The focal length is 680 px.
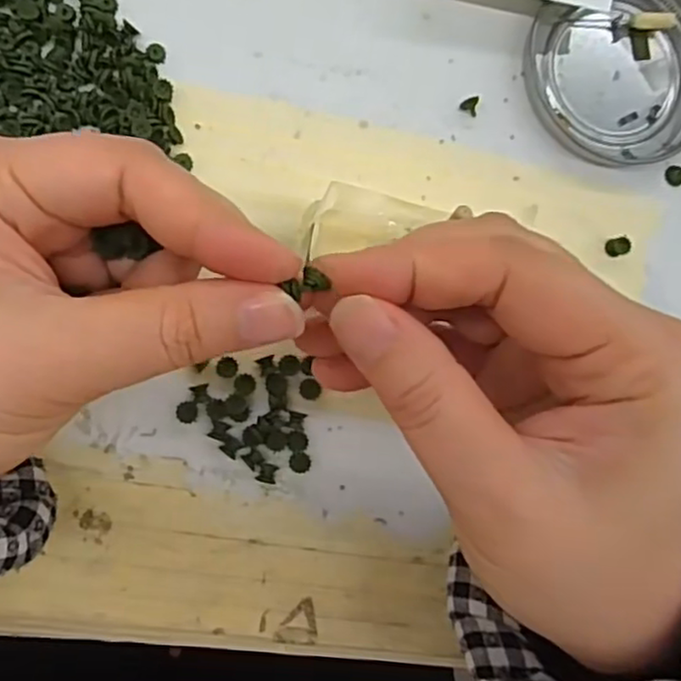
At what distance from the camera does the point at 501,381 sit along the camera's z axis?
19.4 cm

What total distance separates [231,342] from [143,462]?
0.337 ft

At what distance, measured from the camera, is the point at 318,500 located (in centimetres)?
25.1

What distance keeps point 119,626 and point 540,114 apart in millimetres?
251

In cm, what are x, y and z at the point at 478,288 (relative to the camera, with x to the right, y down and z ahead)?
(3.0, -1.1, 15.4)

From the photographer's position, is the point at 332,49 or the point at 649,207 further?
the point at 649,207

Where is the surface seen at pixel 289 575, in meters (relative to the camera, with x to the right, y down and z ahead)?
(-0.019, 0.086, 0.248)

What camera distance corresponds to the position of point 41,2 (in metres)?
0.231

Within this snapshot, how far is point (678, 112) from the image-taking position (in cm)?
29.5

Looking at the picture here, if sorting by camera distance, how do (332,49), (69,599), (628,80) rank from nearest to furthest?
(69,599), (332,49), (628,80)

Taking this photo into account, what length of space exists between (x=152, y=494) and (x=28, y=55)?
0.161m

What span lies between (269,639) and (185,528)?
50 millimetres

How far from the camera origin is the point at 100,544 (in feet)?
0.759

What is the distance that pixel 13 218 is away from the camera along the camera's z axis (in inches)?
5.74

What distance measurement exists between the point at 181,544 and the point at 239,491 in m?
0.028

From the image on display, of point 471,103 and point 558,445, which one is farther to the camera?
point 471,103

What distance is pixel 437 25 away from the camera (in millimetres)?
270

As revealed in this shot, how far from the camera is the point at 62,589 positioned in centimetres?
22.7

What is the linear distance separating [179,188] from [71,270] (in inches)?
1.67

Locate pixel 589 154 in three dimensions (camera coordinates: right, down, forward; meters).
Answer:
(0.098, -0.074, 0.282)

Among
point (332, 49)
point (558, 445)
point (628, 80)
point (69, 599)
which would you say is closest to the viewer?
point (558, 445)

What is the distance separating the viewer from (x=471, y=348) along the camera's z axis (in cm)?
19.6
